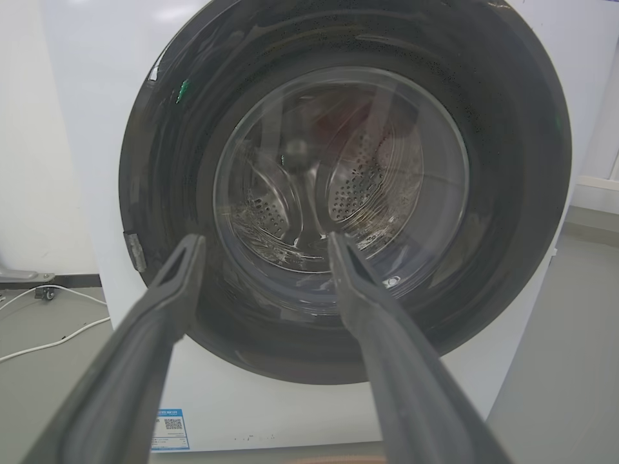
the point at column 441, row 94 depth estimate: 13.2 in
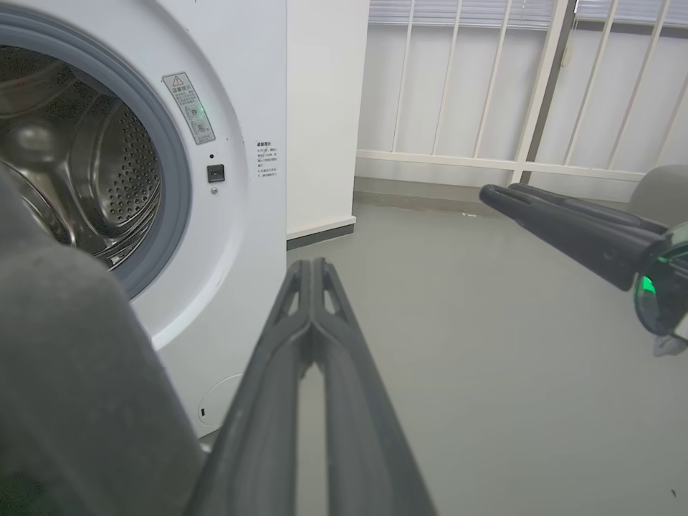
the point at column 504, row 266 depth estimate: 52.6 in
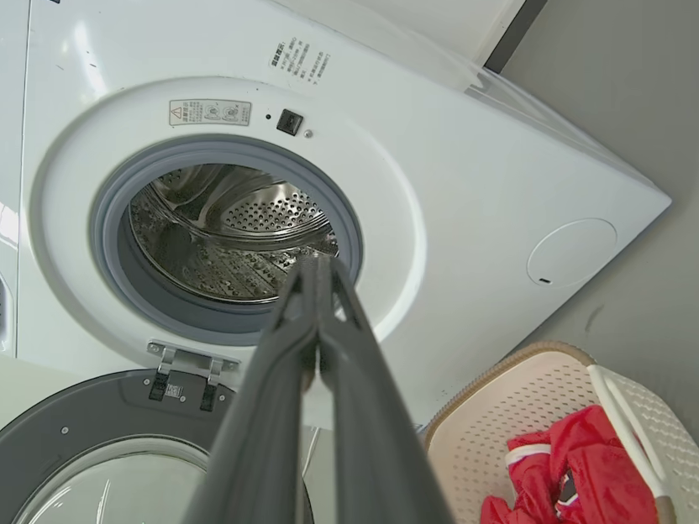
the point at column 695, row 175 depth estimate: 21.0 in
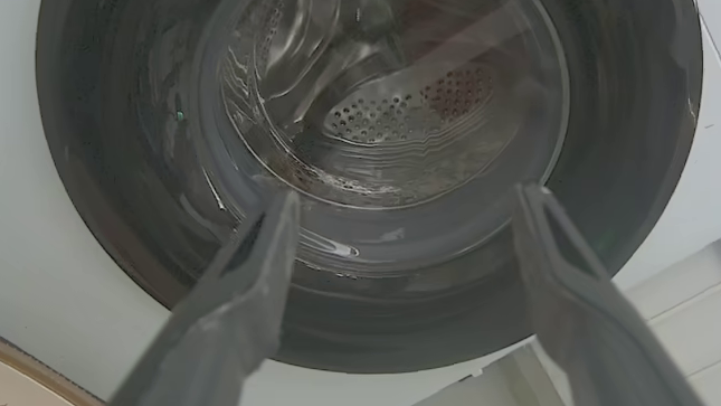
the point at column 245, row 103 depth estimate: 19.4 in
